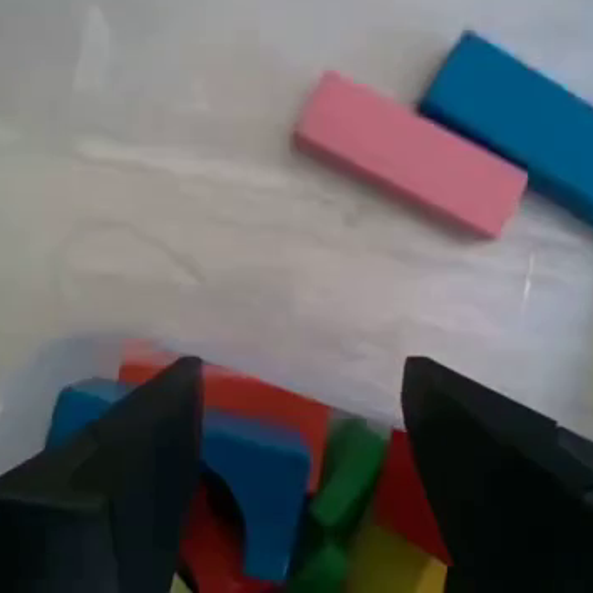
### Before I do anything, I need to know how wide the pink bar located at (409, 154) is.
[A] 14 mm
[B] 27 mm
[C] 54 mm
B

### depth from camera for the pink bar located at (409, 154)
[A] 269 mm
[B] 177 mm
B

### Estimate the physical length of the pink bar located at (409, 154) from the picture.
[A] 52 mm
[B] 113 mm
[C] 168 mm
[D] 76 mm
D

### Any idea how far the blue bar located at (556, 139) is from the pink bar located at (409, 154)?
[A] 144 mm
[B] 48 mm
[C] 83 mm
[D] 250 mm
B

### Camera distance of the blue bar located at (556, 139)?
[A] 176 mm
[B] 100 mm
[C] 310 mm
A

